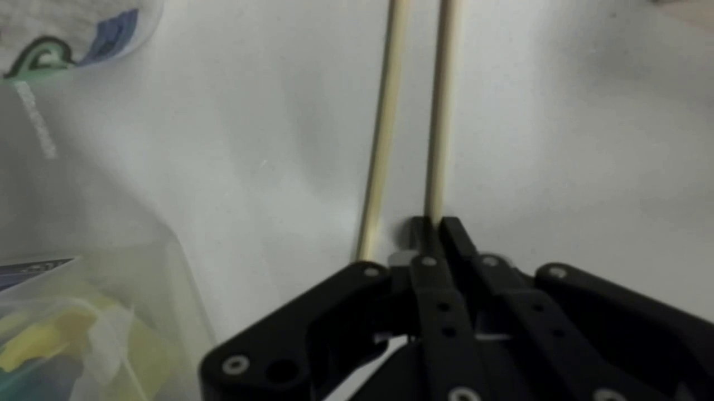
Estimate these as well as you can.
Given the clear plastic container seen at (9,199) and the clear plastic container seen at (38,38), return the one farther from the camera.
The clear plastic container seen at (9,199), it's more distant.
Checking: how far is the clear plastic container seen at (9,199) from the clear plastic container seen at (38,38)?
About 0.115 meters apart.
